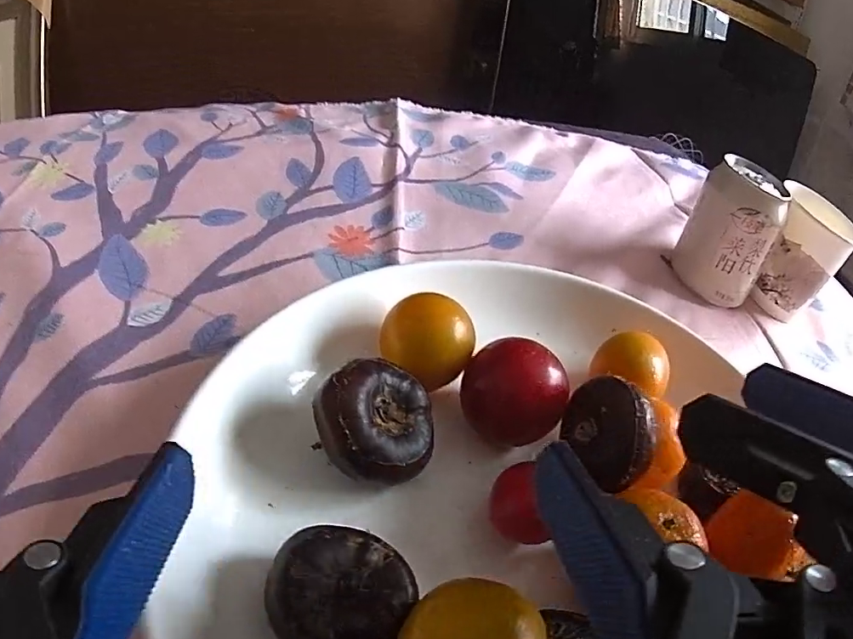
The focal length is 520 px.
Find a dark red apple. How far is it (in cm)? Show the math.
Pixel: (514, 391)
Edges: (474, 430), (552, 352)
Size in the image = sqrt((552 - 474)^2 + (430 - 352)^2) = 110 px
Physical size: about 4.0 cm
Distance from the camera = focal length * physical size / size in the image = 520 * 4.0 / 110 = 18.9 cm
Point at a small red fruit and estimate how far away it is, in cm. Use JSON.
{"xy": [514, 509], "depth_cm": 15.3}
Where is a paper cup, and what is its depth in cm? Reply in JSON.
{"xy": [787, 283], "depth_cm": 27.2}
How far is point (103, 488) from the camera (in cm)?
16.2
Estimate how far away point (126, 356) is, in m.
0.208
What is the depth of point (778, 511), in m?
0.124
